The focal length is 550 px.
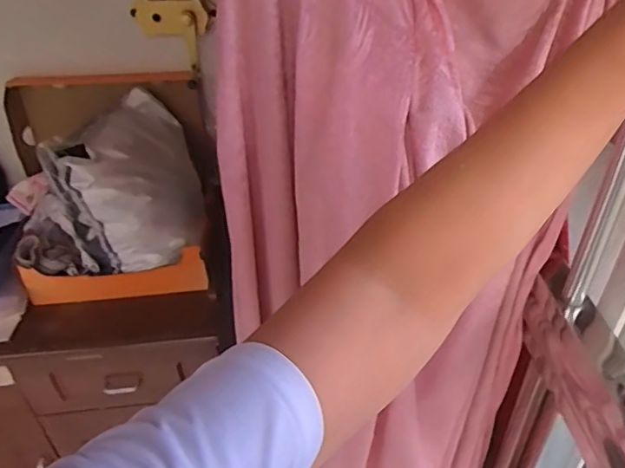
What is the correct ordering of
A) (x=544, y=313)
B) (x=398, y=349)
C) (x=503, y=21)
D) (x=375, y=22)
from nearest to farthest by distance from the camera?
(x=398, y=349) → (x=375, y=22) → (x=503, y=21) → (x=544, y=313)

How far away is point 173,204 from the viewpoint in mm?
978

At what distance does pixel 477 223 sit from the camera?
0.938 feet

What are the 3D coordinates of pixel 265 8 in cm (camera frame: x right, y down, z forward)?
(-3.2, -15.6, 38.1)

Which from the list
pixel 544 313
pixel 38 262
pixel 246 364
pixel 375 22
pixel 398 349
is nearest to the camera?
pixel 246 364

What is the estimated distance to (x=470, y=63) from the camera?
41.4cm

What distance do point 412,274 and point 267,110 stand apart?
0.197 metres

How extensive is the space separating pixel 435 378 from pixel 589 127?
0.373 metres

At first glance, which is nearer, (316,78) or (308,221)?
(316,78)

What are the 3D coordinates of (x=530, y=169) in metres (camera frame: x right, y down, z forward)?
(0.115, -0.034, 0.281)

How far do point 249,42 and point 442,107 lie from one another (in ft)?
0.481

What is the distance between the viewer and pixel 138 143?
0.955m

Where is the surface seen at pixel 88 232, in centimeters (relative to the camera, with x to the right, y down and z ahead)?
(-38.5, -0.2, 98.0)

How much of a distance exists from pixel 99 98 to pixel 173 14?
0.237 m

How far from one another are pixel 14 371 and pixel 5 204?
329 mm

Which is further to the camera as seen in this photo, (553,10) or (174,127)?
(174,127)

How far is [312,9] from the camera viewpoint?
360mm

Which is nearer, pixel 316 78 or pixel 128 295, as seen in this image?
pixel 316 78

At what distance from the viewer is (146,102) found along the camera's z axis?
1.065 m

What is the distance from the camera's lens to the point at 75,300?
1.045m

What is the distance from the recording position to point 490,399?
0.636 metres

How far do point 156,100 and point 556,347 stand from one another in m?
0.842

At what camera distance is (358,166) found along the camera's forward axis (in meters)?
0.396
